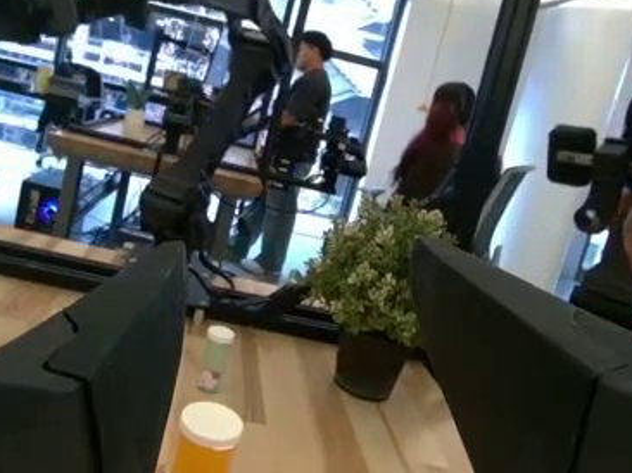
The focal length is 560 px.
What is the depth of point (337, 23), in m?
4.12
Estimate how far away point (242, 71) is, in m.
0.79
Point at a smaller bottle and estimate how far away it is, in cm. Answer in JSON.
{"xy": [220, 335], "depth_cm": 55.7}
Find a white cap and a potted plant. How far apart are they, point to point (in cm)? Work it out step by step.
White cap: pixel (213, 427), depth ≈ 38.9 cm
Potted plant: pixel (358, 277), depth ≈ 55.7 cm
Gap in the image plane ≈ 15.2 cm
Depth gap = 55.7 - 38.9 = 16.8 cm
Total distance = sqrt(gap in the image plane^2 + depth gap^2) = sqrt(15.2^2 + 16.8^2) = 22.7 cm
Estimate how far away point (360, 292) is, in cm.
55.6
